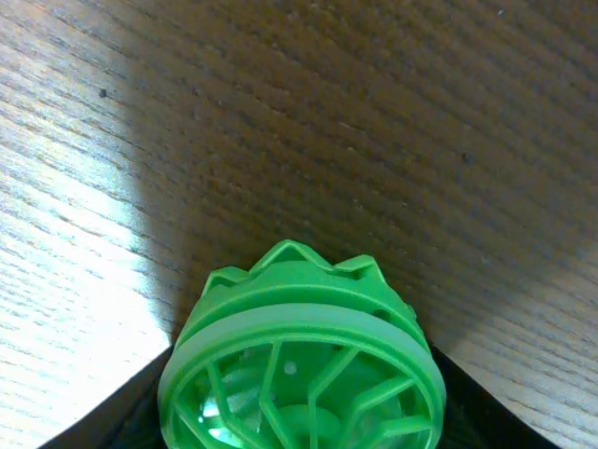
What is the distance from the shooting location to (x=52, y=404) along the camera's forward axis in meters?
0.106

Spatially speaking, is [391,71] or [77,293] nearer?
[391,71]

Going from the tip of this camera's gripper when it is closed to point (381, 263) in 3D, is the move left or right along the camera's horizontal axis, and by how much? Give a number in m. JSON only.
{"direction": "right", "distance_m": 0.019}

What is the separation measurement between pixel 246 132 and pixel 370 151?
0.023m

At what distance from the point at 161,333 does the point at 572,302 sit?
9.5cm

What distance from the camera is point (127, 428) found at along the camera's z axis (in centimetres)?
6.4

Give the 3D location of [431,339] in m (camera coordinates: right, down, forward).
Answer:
(0.032, 0.027, 0.096)

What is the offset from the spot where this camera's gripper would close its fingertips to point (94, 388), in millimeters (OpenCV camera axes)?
(-51, 8, 7)

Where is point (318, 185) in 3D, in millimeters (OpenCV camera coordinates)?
(4, -8, 78)

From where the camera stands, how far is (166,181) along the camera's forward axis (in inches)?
3.03

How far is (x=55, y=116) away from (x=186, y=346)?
0.046 metres

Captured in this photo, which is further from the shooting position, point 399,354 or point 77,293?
point 77,293

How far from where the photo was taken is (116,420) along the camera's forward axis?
0.202ft

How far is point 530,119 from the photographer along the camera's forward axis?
0.072 meters

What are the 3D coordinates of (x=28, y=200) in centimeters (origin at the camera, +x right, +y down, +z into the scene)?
(-5.3, -0.5, 7.8)

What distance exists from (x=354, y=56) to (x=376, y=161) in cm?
1.9

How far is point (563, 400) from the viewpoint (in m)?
0.107

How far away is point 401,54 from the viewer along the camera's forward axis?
0.220ft

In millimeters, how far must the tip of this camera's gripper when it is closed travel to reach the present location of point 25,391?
70

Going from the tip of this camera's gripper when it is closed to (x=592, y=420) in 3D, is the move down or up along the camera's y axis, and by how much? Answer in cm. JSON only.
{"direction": "down", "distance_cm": 2.0}

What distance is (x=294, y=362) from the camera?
0.066 m

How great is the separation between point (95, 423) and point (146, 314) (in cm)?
3.3

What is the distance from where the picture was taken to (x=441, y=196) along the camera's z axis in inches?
3.11

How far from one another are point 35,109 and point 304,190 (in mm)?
50
